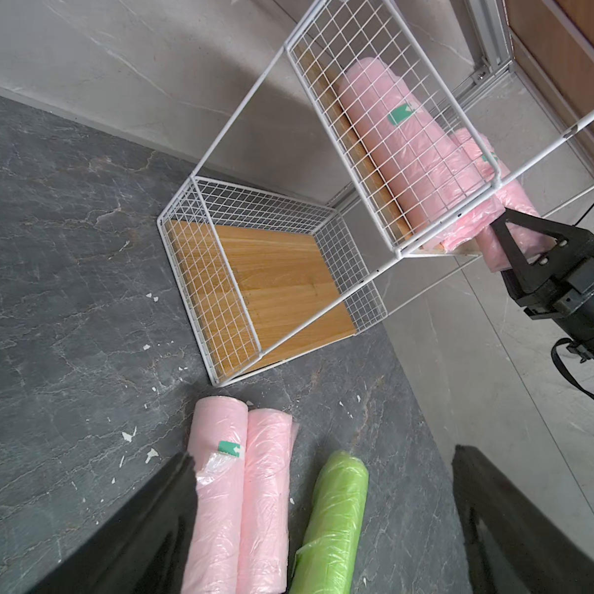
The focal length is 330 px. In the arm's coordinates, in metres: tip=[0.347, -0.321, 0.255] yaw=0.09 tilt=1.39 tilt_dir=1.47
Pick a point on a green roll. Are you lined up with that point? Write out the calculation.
Green roll: pixel (325, 555)
Going straight down, the gripper lands at: (60, 585)
Gap right in the picture ≈ 0.193 m
Gap up in the picture ≈ 0.033 m
Picture right, in the arm's axes = (cos(yaw), sin(yaw)) = (cos(0.09), sin(0.09)) = (0.996, 0.090)
Picture up, in the arm's axes = (-sin(yaw), cos(yaw)) = (-0.090, 0.996)
Move = gap right × picture right + gap up × picture up = 0.193 × (0.996, 0.090) + 0.033 × (-0.090, 0.996) = (0.189, 0.050) m
Goal = tip + move = (0.347, -0.321) + (0.189, 0.050) = (0.536, -0.271) m
Length of the move = √(0.189² + 0.050²) = 0.196 m
Lined up (within 0.02 m)? 0.196 ≥ 0.02, so no
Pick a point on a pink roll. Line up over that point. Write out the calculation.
Pink roll: pixel (220, 417)
Going straight down, the gripper lands at: (60, 585)
Gap right in the picture ≈ 0.056 m
Gap up in the picture ≈ 0.106 m
Picture right, in the arm's axes = (cos(yaw), sin(yaw)) = (cos(0.09), sin(0.09)) = (0.996, 0.090)
Picture up, in the arm's axes = (-sin(yaw), cos(yaw)) = (-0.090, 0.996)
Move = gap right × picture right + gap up × picture up = 0.056 × (0.996, 0.090) + 0.106 × (-0.090, 0.996) = (0.046, 0.111) m
Goal = tip + move = (0.347, -0.321) + (0.046, 0.111) = (0.393, -0.210) m
Length of the move = √(0.046² + 0.111²) = 0.120 m
Lined up before moving (within 0.02 m)? 0.120 ≥ 0.02, so no
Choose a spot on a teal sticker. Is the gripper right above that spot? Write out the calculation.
Teal sticker: pixel (402, 112)
Going straight down, the gripper lands at: (60, 585)
Gap right in the picture ≈ 0.020 m
Gap up in the picture ≈ 0.219 m
Picture right, in the arm's axes = (cos(yaw), sin(yaw)) = (cos(0.09), sin(0.09)) = (0.996, 0.090)
Picture up, in the arm's axes = (-sin(yaw), cos(yaw)) = (-0.090, 0.996)
Move = gap right × picture right + gap up × picture up = 0.020 × (0.996, 0.090) + 0.219 × (-0.090, 0.996) = (0.000, 0.220) m
Goal = tip + move = (0.347, -0.321) + (0.000, 0.220) = (0.347, -0.101) m
Length of the move = √(0.000² + 0.220²) = 0.220 m
Lined up (within 0.02 m)? 0.220 ≥ 0.02, so no
